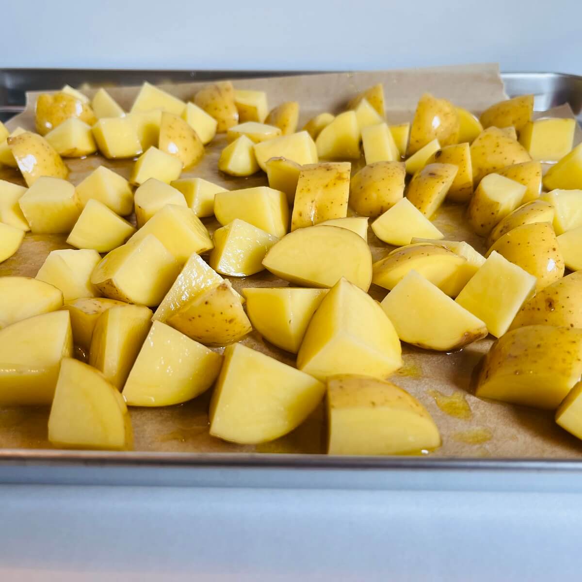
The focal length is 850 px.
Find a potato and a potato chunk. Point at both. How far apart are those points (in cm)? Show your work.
Potato: at (260, 398), depth ≈ 30.1 cm
Potato chunk: at (377, 418), depth ≈ 28.8 cm
Gap across the image ≈ 4.0 cm
Depth gap = 30.1 - 28.8 = 1.3 cm
Total distance = sqrt(gap across the image^2 + depth gap^2) = sqrt(4.0^2 + 1.3^2) = 4.2 cm
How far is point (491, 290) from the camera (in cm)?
34.5
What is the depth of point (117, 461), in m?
0.280
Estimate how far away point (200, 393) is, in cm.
32.0
